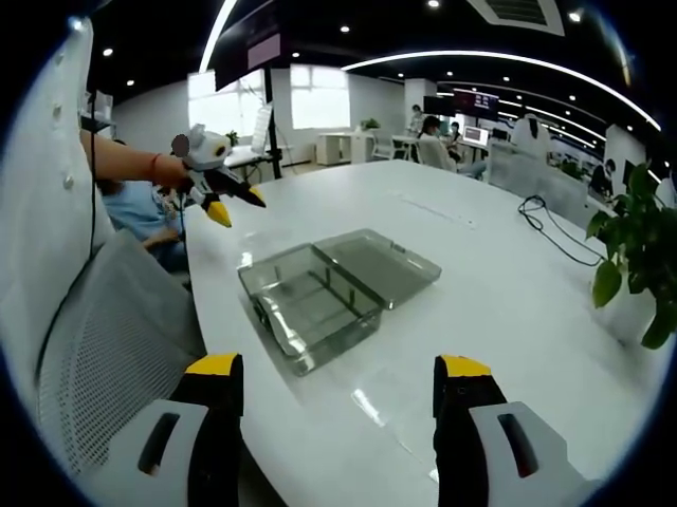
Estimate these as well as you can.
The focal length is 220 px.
Query: How much distance lies between the surface at (288, 92) and the surface at (353, 294), point to point?
Result: 558 cm
Query: What's the distance to the box near (312, 301) from the camera position? (Use "N/A" if it's out of view.)
Result: 29 cm
Query: Please tell me the depth of the surface at (312, 285) as seen from the camera.
Result: 32 cm
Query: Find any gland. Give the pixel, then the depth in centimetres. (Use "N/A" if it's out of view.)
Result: N/A
